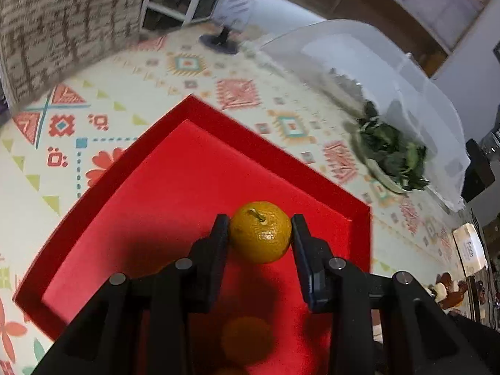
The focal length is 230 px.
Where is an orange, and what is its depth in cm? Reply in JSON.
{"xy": [260, 230], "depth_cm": 10.4}
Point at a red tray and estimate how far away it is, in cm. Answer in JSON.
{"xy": [197, 166], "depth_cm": 20.3}
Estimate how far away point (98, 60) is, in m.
0.226
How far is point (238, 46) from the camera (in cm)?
42.0
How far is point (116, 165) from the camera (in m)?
0.134
